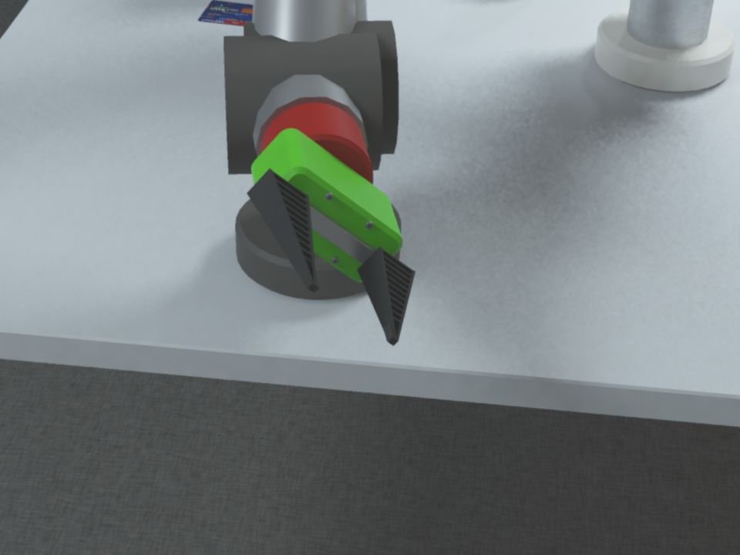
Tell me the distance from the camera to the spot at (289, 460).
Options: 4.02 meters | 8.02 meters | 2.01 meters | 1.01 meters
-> 2.01 meters
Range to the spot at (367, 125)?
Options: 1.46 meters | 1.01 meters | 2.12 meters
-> 1.01 meters
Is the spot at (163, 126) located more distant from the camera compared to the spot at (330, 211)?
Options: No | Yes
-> Yes
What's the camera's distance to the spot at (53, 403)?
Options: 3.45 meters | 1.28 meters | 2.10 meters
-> 2.10 meters
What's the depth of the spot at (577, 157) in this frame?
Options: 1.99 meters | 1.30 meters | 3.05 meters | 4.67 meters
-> 1.30 meters
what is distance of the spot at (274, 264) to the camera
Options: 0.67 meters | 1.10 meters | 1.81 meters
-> 1.10 meters
